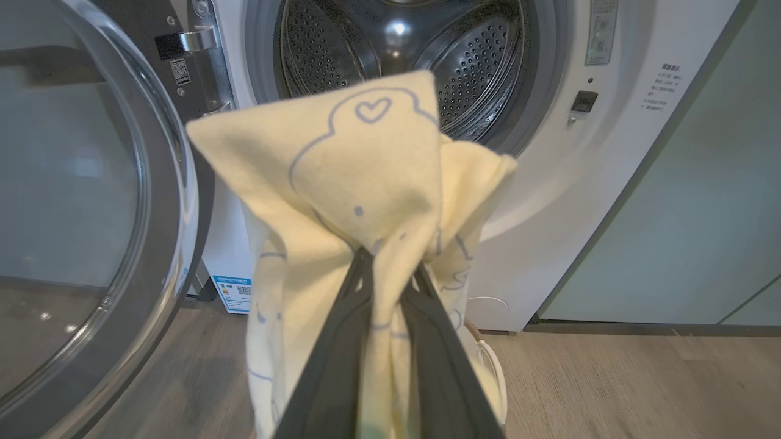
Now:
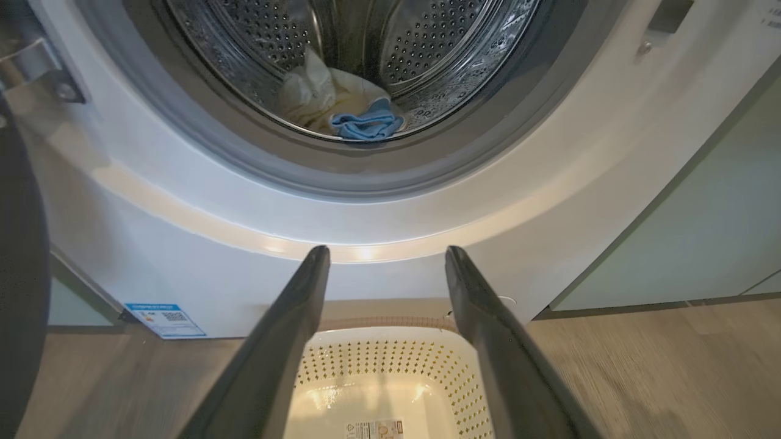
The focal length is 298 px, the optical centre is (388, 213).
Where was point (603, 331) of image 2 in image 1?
[590, 347]
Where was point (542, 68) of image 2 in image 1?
[508, 131]
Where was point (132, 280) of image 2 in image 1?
[227, 256]
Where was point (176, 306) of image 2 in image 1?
[249, 281]
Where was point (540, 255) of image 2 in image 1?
[521, 261]
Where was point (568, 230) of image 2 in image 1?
[539, 242]
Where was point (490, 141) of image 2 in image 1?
hidden
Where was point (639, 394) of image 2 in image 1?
[619, 402]
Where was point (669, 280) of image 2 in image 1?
[639, 298]
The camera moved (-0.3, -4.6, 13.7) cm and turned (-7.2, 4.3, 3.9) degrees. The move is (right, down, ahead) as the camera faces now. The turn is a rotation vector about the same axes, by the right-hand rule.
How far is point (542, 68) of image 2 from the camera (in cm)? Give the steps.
Same point in image 1: (508, 131)
Lens distortion: small
Corrected for the turn = (508, 131) rotated by (7.2, -4.3, -3.9) degrees = (480, 84)
Parallax in x = 480 − 542 = -62 px
Pixels from centre = 480 − 388 = 92 px
Depth = (focal length × move right − pixels from centre × move ahead) ÷ parallax = (298 × (-0.3) − 92 × 13.7) ÷ (-62) = (-89.4 − 1260.4) ÷ (-62) = -1349.8 ÷ (-62) = 21.8 cm
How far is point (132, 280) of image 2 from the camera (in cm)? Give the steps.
Same point in image 1: (227, 256)
Lens distortion: too large to triangulate
Depth by eye ≈ 32.4 cm
